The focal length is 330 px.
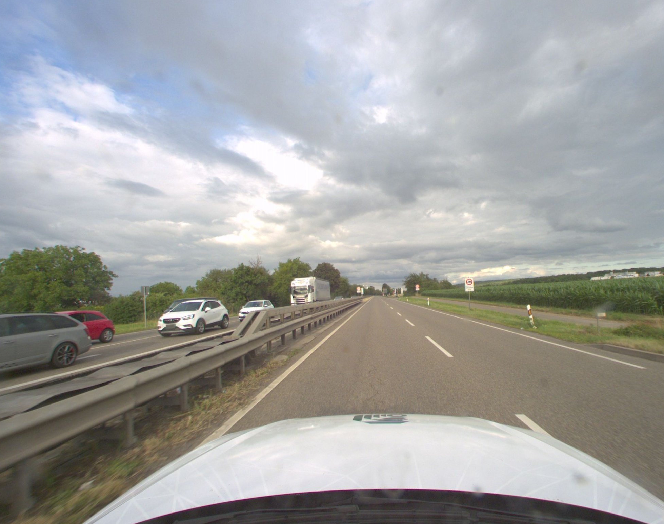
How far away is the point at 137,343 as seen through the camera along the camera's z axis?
1365 centimetres

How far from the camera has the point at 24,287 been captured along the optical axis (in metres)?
57.0

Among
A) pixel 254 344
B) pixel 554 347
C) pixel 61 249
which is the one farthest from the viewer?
pixel 61 249

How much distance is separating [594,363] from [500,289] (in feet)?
119

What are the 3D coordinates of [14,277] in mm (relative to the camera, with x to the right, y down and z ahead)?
(-47328, 2609, 56966)

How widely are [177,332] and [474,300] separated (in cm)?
3982

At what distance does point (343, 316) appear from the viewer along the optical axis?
22337 millimetres

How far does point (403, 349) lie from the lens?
8534mm

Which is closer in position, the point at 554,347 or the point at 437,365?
the point at 437,365

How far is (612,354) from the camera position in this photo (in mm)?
6823

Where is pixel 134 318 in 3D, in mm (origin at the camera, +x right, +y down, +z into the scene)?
(-32768, 9632, 60088)

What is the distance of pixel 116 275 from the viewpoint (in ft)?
227

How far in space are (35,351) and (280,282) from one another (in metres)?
59.2

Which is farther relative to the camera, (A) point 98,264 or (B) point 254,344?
(A) point 98,264

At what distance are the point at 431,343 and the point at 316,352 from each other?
136 inches

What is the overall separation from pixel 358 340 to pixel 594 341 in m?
6.94

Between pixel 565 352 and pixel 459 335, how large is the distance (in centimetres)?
387

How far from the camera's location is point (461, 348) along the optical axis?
8.40 meters

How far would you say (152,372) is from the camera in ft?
12.4

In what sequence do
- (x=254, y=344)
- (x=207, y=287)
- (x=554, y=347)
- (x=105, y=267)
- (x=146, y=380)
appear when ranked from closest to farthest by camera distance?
1. (x=146, y=380)
2. (x=254, y=344)
3. (x=554, y=347)
4. (x=105, y=267)
5. (x=207, y=287)

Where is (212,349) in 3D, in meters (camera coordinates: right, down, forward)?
(-1.72, 1.29, 5.05)

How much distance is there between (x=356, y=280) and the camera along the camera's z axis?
53.9m
